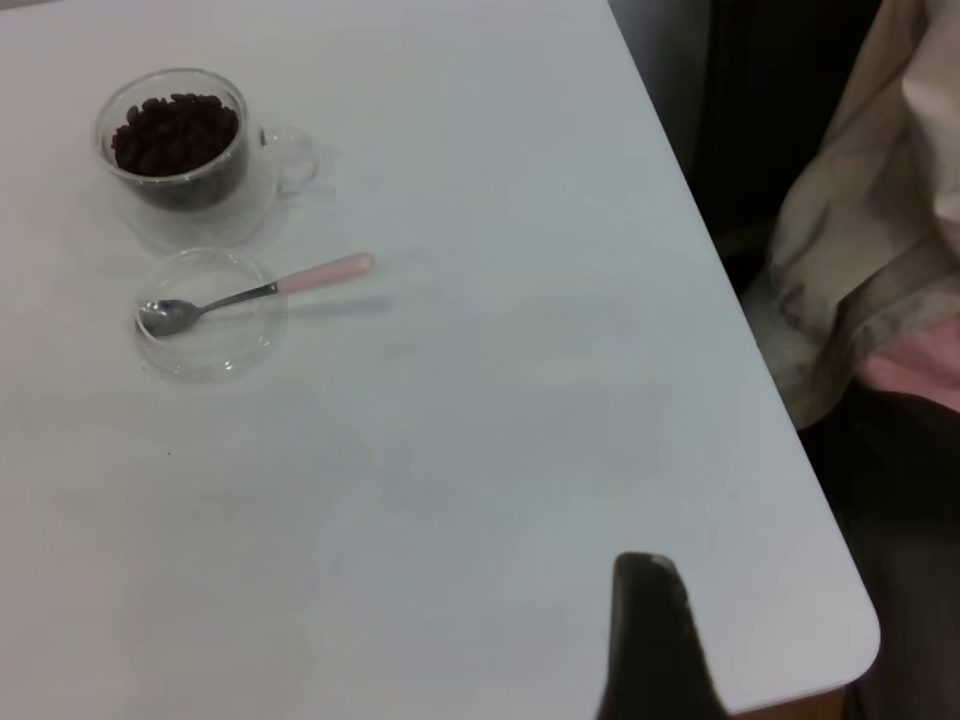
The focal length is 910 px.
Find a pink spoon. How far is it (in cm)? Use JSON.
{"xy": [165, 318], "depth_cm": 55.2}
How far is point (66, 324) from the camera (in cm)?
55.9
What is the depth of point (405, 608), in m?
0.46
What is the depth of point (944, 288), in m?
0.67
